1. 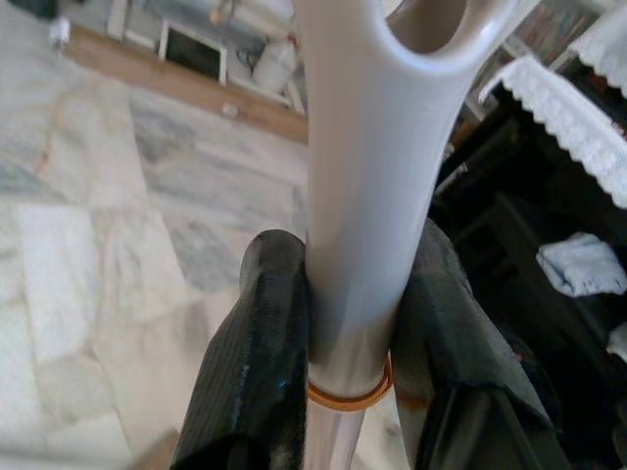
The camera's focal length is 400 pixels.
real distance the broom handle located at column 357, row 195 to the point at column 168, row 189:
1.07 m.
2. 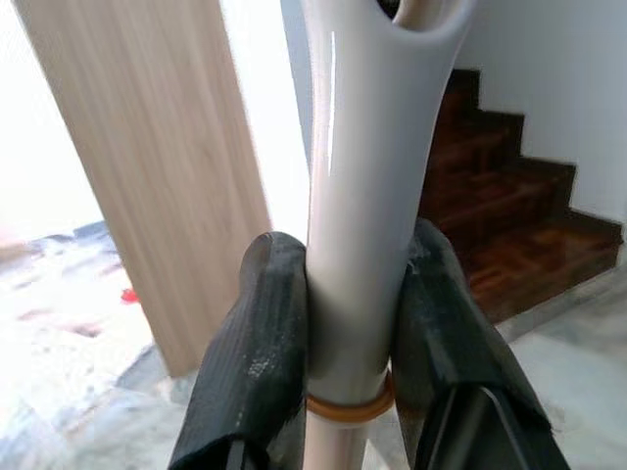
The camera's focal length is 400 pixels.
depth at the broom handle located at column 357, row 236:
0.07 m.
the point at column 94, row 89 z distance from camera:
0.86 m.
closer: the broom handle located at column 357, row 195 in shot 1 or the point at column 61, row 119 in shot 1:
The broom handle located at column 357, row 195 in shot 1.
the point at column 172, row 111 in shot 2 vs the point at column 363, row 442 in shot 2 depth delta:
0.83 m.
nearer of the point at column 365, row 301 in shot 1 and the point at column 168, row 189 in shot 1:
The point at column 365, row 301 in shot 1.
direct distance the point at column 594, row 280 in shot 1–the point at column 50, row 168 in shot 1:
1.38 m.
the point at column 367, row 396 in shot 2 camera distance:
0.09 m.
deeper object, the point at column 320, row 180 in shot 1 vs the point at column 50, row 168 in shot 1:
The point at column 50, row 168 in shot 1.
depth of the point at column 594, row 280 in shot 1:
1.05 m.
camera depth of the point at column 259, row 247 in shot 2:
0.09 m.
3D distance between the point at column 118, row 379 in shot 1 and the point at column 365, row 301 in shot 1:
0.80 m.
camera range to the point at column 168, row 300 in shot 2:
1.11 m.
